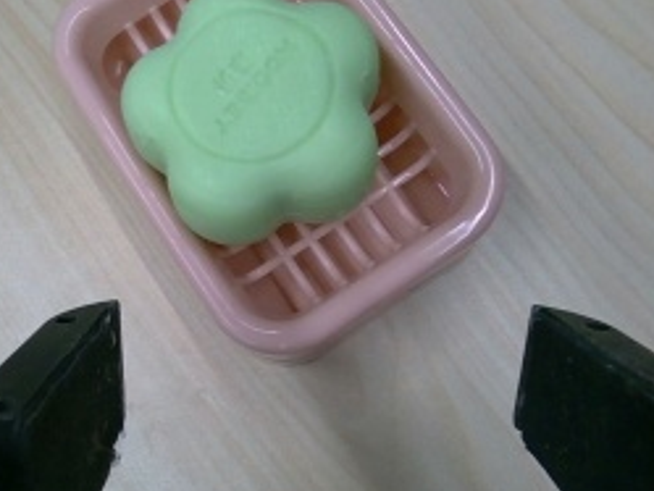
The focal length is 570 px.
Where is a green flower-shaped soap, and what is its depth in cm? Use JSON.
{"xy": [253, 106], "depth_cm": 13.2}
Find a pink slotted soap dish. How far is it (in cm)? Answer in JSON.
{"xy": [392, 261], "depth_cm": 14.5}
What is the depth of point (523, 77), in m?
0.180
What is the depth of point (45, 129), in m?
0.196
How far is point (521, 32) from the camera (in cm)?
18.2
